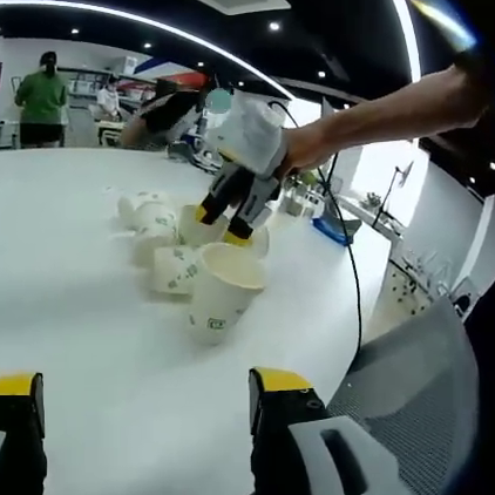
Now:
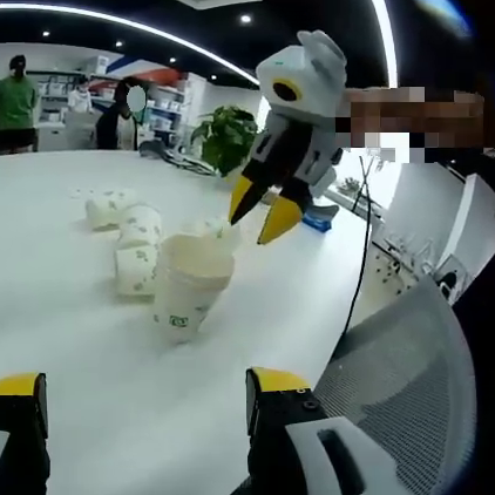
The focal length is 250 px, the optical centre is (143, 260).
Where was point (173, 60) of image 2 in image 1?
[200, 64]
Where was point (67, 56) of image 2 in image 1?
[95, 55]
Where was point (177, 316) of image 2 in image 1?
[215, 318]
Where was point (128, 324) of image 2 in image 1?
[159, 323]
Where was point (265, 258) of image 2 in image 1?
[292, 268]
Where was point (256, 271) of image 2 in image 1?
[281, 280]
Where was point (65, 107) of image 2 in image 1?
[93, 105]
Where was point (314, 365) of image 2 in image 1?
[333, 376]
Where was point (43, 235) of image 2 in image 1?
[74, 229]
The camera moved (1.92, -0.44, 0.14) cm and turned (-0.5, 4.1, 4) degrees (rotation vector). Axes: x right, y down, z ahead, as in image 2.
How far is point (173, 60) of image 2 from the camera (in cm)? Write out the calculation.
Same point in image 1: (200, 64)
Lens distortion: too large to triangulate
Estimated depth ≈ 412.3 cm
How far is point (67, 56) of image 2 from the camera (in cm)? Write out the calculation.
Same point in image 1: (95, 55)
Lens distortion: too large to triangulate
Estimated depth ≈ 347.6 cm
